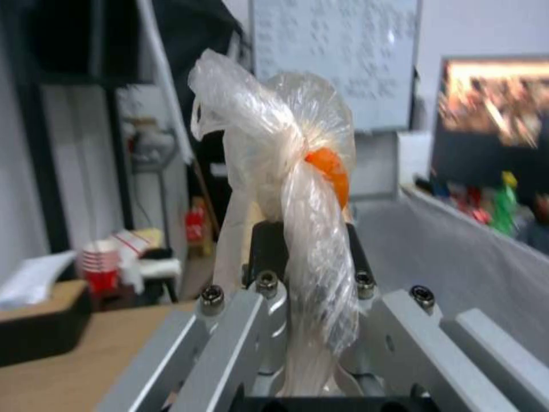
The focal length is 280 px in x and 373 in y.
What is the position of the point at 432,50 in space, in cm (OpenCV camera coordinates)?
(136.1, -101.7, 236.5)

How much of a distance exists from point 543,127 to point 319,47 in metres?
1.581

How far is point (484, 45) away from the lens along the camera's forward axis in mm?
2392

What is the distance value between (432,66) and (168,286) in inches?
98.62

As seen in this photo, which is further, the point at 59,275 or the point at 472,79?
the point at 472,79

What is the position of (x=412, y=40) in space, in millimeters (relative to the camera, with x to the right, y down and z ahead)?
(1155, -1051, 2311)

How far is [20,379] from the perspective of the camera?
521 mm

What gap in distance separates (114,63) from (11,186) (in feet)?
1.255

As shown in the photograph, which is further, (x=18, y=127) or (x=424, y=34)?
(x=424, y=34)

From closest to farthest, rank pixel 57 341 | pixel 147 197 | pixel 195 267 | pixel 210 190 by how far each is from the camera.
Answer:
pixel 57 341 → pixel 147 197 → pixel 195 267 → pixel 210 190

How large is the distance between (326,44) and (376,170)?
112.8cm

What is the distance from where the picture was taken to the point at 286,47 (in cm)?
221.9

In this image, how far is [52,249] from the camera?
730mm

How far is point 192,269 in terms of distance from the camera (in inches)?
84.54

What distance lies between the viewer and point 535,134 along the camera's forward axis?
1.006 metres

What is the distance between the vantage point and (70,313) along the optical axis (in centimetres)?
55.4

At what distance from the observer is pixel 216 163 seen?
2652 millimetres
